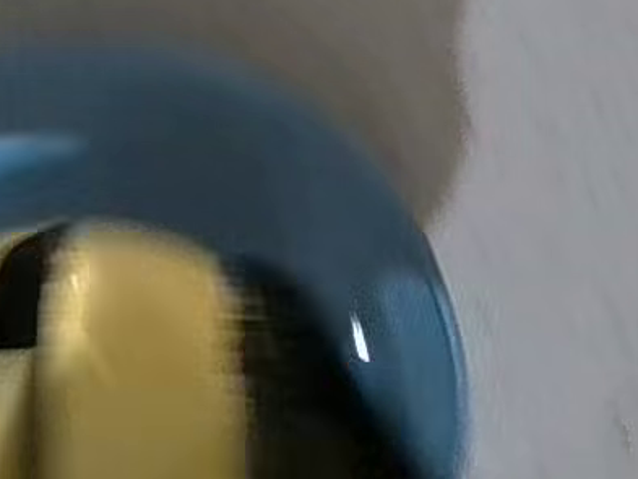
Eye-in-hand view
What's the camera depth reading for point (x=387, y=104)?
11.7 inches
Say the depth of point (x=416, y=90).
11.8 inches
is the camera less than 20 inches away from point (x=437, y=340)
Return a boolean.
true
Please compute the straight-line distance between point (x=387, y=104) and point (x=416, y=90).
0.4 inches
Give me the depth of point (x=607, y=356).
13.2 inches
